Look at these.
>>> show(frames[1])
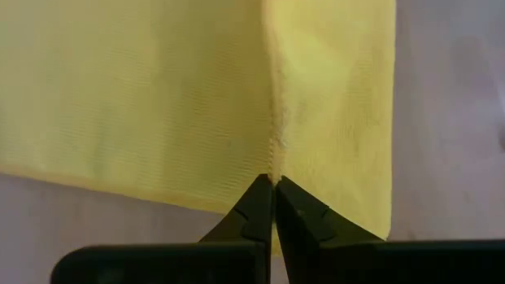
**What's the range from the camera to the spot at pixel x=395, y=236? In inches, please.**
5.8

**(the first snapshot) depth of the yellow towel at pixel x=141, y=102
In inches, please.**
6.0

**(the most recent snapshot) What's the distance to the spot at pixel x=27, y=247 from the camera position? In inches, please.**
5.6

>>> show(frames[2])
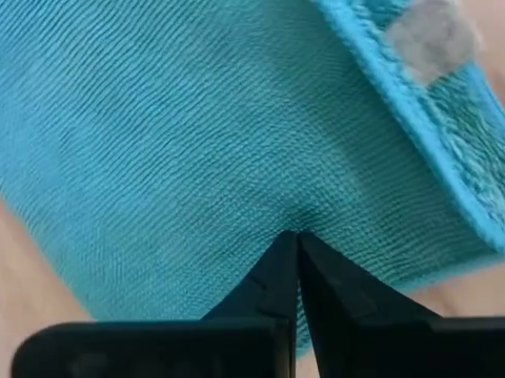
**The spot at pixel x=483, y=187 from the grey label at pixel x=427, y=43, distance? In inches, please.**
1.6

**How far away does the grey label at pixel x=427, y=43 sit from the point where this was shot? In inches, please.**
3.3

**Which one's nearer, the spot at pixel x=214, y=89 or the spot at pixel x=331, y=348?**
spot at pixel x=331, y=348

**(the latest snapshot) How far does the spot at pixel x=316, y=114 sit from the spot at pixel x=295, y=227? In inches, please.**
1.3

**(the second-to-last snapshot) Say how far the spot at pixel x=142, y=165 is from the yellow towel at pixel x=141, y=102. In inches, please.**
1.4

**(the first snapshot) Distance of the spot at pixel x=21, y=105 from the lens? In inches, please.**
5.9

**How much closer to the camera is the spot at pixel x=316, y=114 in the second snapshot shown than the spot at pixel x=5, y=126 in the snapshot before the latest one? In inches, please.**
2.0

